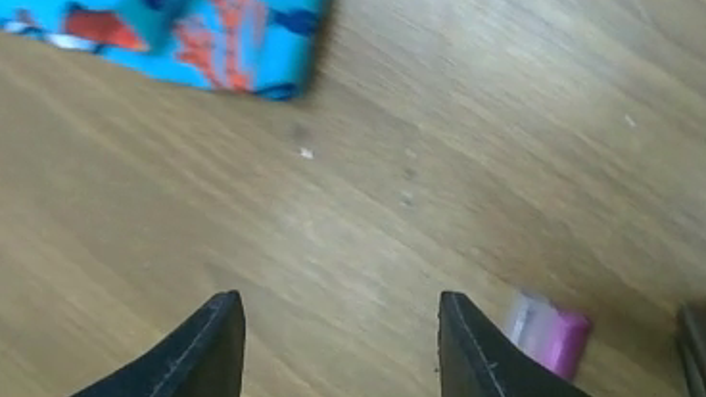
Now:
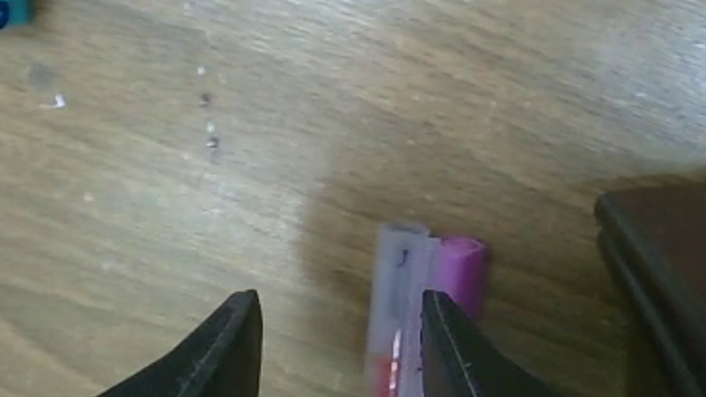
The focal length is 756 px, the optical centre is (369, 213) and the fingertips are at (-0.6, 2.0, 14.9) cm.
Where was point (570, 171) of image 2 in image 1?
[664, 282]
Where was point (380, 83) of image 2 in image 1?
[535, 188]
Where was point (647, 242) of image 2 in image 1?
[704, 341]
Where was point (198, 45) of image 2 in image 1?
[412, 135]
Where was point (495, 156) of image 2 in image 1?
[610, 258]
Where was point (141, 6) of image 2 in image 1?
[380, 102]
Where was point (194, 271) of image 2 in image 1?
[371, 293]
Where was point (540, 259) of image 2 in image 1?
[628, 342]
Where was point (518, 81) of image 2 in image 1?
[636, 207]
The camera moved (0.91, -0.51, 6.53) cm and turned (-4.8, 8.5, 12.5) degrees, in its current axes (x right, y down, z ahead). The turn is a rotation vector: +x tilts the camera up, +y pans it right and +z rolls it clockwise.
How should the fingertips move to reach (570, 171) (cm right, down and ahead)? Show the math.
In image 1: (664, 282)
Lens distortion: small, but the shift is too small to rely on once the turn is undone
Depth ~ 16.3 cm
Right of the camera = (x - centre x) * depth / focal length = (570 - 369) * 16.3 / 756 = 4.3 cm
Down from the camera = (y - centre y) * depth / focal length = (171 - 213) * 16.3 / 756 = -0.9 cm
From the fingertips = (right, down, depth) - fingertips = (4.3, -0.9, 16.3) - (-0.6, 2.0, 14.9) = (4.9, -2.9, 1.4) cm
Is that point where the fingertips would close? no
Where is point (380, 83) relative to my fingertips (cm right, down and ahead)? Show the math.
In image 1: (535, 188)
Lens distortion: small
Corrected for the turn = (535, 188) rotated by (4.8, -8.5, -12.5) degrees = (406, 103)
Parallax in x = 406 - 380 = 26 px
Pixels from centre = 406 - 369 = 37 px
Depth = (focal length * move right - pixels from centre * move ahead) / parallax = (756 * 0.91 - 37 * 6.53) / 26 = (687.96 - 241.61) / 26 = 446.35 / 26 = 17.2 cm
Right of the camera = (x - centre x) * depth / focal length = (380 - 369) * 17.2 / 756 = 0.3 cm
Down from the camera = (y - centre y) * depth / focal length = (83 - 213) * 17.2 / 756 = -3.0 cm
From the fingertips = (right, down, depth) - fingertips = (0.3, -3.0, 17.2) - (-0.6, 2.0, 14.9) = (0.9, -5.0, 2.3) cm
Is that point where the fingertips would close? no
